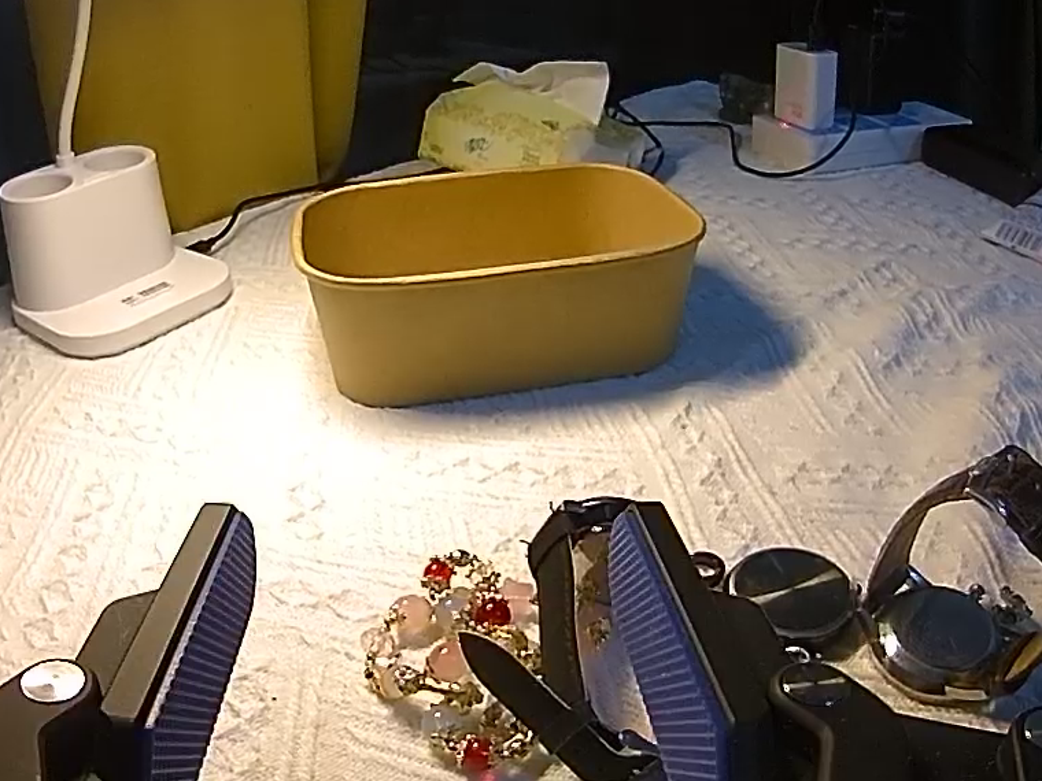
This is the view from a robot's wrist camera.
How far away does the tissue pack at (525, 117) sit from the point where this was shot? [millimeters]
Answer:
497
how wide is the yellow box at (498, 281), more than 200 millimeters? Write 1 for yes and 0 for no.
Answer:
0
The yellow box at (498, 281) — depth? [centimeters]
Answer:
30
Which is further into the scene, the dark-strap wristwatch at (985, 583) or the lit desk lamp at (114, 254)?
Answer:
lit desk lamp
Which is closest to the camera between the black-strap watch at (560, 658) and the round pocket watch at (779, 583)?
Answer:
black-strap watch
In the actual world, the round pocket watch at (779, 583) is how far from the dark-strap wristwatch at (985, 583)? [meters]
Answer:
0.07
